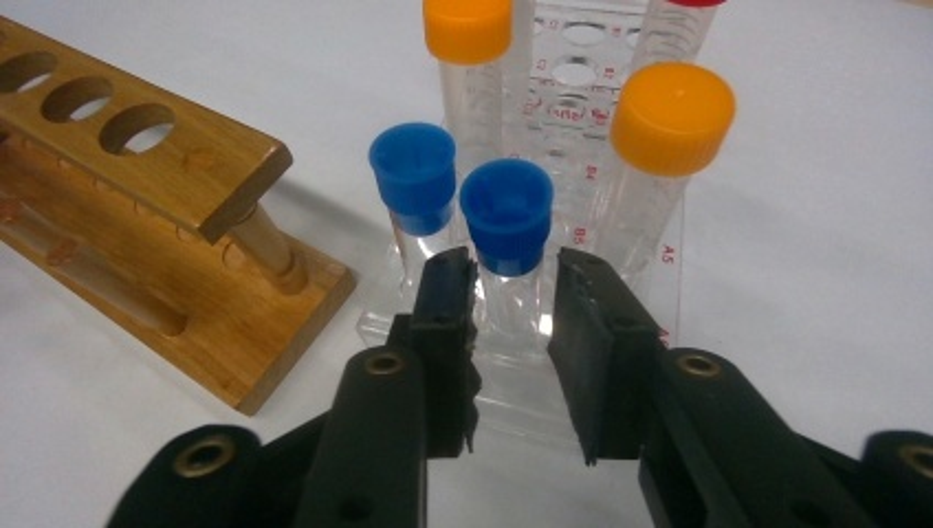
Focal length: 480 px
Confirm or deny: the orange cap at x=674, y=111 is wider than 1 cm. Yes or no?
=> Yes.
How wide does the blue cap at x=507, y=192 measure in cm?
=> A gripper closing on the blue cap at x=507, y=192 needs an opening of about 1.2 cm.
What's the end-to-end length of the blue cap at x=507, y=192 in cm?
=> The span of the blue cap at x=507, y=192 along its longest direction is 1.8 cm.
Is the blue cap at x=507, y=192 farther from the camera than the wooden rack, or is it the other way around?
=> Ranking the blue cap at x=507, y=192 and the wooden rack by depth, the farther comes out as the wooden rack.
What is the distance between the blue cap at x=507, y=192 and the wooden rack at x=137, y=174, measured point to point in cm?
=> Going straight from the blue cap at x=507, y=192 to the wooden rack at x=137, y=174 covers 11.9 cm.
